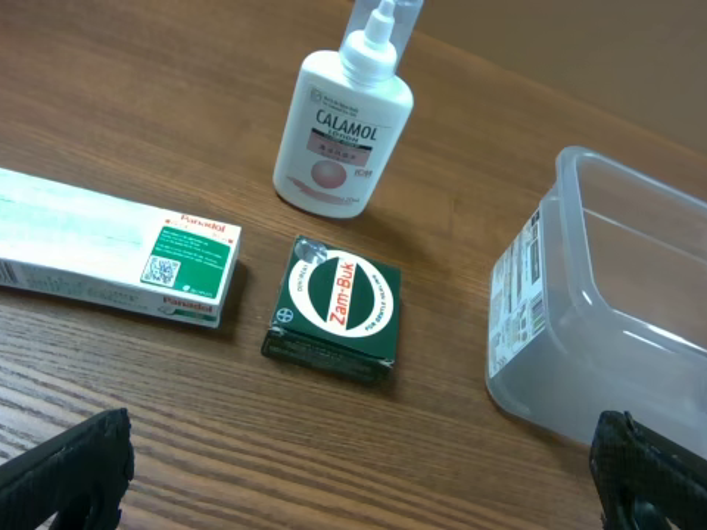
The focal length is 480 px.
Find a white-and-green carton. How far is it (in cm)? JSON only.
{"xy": [41, 236], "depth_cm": 20.8}
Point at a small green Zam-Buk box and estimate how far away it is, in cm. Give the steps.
Location: (336, 318)
Opposite edges: (279, 294), (396, 330)
Size in pixels = √((396 − 279)² + (330 − 294)²) = 122 px
Real size ≈ 6.0 cm
Distance = focal length × real size ÷ size in pixels = 480 × 6.0 ÷ 122 = 23.6 cm
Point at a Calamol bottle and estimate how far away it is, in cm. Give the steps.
Location: (352, 100)
Opposite edges: (295, 92), (405, 120)
Size in pixels = √((405 − 295)² + (120 − 92)²) = 114 px
Real size ≈ 6.0 cm
Distance = focal length × real size ÷ size in pixels = 480 × 6.0 ÷ 114 = 25.3 cm
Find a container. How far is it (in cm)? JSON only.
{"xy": [666, 286], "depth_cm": 31.6}
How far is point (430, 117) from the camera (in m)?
0.438
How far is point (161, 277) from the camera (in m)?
0.213
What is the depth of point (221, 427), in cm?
20.8
